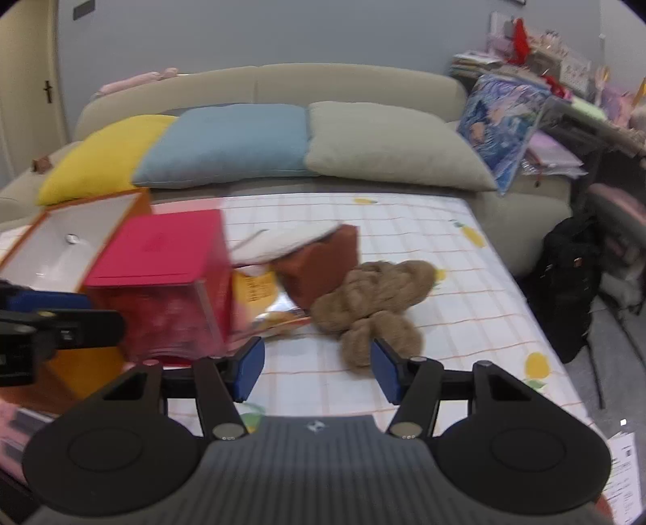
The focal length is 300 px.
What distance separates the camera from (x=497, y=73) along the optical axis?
0.861 meters

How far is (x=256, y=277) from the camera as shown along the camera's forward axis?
0.322 metres

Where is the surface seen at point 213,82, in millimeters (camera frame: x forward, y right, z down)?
(1060, -448, -816)

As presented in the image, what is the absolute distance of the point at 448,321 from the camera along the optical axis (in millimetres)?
336

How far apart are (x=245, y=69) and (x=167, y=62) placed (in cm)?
45.2

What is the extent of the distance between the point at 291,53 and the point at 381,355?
4.787 ft

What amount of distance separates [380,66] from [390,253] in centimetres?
121.7

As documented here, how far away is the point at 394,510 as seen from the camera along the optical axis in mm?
36

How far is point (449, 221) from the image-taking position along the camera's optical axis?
1.731ft

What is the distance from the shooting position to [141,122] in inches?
29.46

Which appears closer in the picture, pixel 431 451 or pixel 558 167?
pixel 431 451

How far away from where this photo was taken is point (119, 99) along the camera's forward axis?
103.6 centimetres

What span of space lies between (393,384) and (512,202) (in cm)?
80.3

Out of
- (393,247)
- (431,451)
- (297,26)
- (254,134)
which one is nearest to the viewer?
(431,451)

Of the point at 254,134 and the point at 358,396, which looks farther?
the point at 254,134

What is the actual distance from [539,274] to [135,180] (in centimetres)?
105.9

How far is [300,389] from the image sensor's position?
10.69 inches

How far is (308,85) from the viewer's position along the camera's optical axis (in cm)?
108.3

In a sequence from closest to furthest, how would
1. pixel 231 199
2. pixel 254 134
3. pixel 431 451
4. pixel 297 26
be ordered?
pixel 431 451 → pixel 231 199 → pixel 254 134 → pixel 297 26

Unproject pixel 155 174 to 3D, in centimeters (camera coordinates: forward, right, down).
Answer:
(58.2, -36.2, -21.9)

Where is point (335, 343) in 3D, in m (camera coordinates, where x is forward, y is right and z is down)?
(0.314, 0.018, 0.075)

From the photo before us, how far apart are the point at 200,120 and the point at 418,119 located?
0.588 m

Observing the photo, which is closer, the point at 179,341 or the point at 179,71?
the point at 179,341
